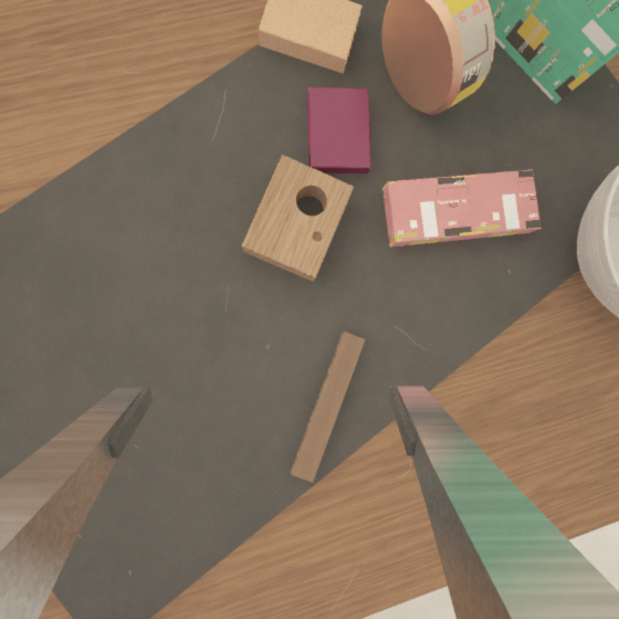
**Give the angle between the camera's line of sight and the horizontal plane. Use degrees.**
84

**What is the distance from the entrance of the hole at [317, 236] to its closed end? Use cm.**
0.4

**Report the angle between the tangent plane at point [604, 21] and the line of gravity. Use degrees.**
0

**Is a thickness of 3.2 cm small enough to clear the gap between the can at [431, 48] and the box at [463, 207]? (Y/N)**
Y

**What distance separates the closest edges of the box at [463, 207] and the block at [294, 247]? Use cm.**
2.9

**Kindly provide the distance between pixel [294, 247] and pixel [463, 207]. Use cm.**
13.9

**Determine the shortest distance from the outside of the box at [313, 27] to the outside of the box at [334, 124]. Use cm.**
1.9

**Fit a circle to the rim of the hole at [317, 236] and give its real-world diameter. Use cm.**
0.8

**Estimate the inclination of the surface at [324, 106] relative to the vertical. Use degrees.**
90

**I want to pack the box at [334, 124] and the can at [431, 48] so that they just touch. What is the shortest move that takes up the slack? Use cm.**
2.4

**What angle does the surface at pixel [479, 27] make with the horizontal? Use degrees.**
28

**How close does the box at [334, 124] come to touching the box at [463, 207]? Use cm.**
1.7

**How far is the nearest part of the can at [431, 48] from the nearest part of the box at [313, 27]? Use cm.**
2.2

